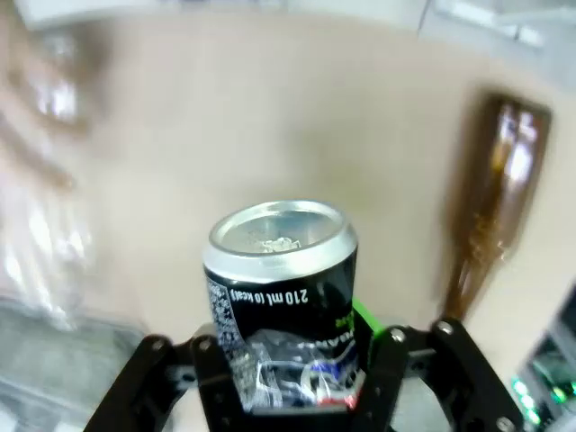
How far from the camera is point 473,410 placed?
2.73 inches

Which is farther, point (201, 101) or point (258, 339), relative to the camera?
point (201, 101)

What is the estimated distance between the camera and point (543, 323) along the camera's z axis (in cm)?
28.1

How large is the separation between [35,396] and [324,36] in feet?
1.21

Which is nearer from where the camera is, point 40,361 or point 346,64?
point 346,64

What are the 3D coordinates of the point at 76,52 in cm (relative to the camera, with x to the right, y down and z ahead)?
(-15.2, -12.2, 17.8)

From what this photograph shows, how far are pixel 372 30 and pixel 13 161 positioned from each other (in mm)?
305

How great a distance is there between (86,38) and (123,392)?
22.3cm

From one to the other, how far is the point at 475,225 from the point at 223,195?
17.8 cm

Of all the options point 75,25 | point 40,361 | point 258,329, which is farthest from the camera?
point 40,361

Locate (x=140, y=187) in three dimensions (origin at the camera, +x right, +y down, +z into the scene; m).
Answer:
(-0.109, -0.026, 0.226)

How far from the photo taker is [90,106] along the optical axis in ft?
0.65

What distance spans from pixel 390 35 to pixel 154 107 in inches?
6.30

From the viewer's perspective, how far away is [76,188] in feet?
0.75

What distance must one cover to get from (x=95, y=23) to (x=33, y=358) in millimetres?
307

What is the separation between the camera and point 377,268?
252 mm

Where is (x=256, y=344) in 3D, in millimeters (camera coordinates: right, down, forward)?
(-11, 41, 107)

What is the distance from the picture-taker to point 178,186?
225 mm

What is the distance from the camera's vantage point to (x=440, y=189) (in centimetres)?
22.0

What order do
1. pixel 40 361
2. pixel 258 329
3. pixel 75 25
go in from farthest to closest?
pixel 40 361, pixel 75 25, pixel 258 329

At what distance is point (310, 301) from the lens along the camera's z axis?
99mm

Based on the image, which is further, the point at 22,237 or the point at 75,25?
the point at 22,237

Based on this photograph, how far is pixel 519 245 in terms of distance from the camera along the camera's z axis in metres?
0.24
